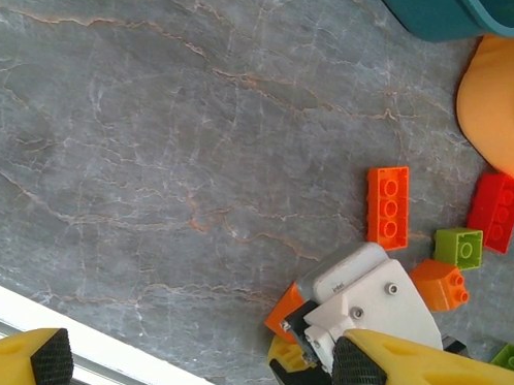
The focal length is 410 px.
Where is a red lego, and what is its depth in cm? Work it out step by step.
Location: (499, 196)
Edges: (484, 244), (505, 175)
Apparent size = sqrt((505 - 484)**2 + (244 - 175)**2) = 72 px
Actual size ~ 6.2 cm
Depth = focal length * actual size / apparent size = 410 * 6.2 / 72 = 35.3 cm
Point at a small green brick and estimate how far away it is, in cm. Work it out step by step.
Location: (457, 248)
Edges: (435, 247), (481, 250)
Apparent size = sqrt((481 - 435)**2 + (250 - 247)**2) = 46 px
Actual size ~ 3.9 cm
Depth = focal length * actual size / apparent size = 410 * 3.9 / 46 = 34.8 cm
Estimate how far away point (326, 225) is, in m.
0.303
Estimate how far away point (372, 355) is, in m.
0.076
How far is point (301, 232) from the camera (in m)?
0.295
